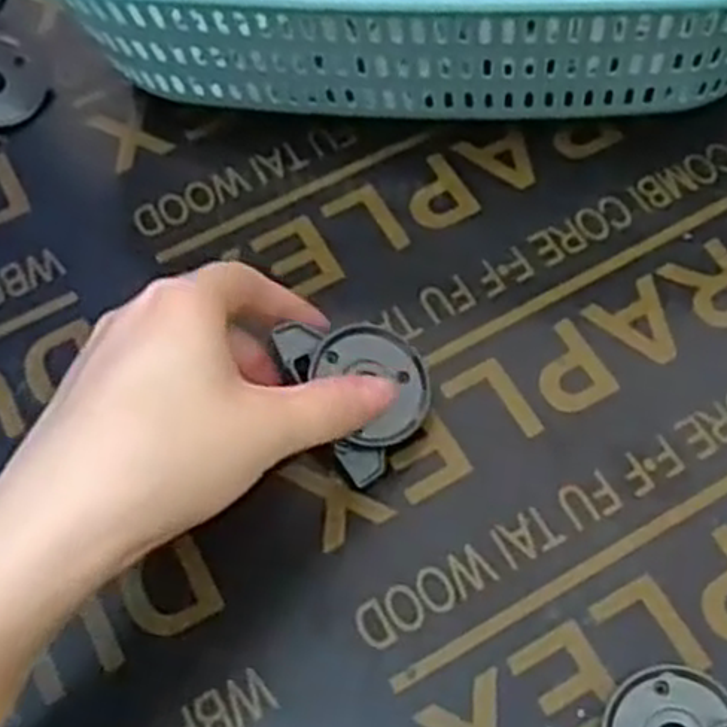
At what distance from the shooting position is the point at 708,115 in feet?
1.418

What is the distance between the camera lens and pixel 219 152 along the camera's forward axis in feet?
1.489

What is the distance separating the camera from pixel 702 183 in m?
0.414

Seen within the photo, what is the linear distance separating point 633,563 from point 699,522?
1.07 inches

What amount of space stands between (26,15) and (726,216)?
0.342 m

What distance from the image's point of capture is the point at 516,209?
16.50 inches

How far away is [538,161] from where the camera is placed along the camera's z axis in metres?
0.429

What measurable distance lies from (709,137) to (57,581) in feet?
1.014

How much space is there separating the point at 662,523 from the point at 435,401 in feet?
0.302

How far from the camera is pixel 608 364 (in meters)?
0.377

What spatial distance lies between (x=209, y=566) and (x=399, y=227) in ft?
0.508

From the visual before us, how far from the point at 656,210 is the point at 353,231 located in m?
0.122

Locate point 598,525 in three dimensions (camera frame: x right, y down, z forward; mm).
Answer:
(80, 55, 344)

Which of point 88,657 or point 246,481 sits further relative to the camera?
point 88,657

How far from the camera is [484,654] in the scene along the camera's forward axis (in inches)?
12.91

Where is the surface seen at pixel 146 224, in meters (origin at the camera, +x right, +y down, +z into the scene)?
(-0.086, -0.056, 0.437)

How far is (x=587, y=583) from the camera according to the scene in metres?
0.335

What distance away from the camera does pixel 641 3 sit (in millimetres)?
355

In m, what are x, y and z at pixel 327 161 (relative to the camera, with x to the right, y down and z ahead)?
(-0.014, -0.085, 0.444)
